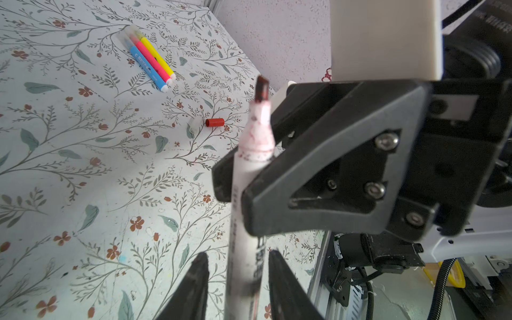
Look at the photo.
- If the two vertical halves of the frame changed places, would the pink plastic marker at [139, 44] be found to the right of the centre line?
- yes
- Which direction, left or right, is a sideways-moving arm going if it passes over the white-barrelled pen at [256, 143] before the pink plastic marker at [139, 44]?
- left
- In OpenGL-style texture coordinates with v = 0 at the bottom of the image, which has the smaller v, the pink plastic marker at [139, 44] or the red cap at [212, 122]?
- the red cap
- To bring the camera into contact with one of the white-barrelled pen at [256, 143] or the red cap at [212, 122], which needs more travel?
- the red cap
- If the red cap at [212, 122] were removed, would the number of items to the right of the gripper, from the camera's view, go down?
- no
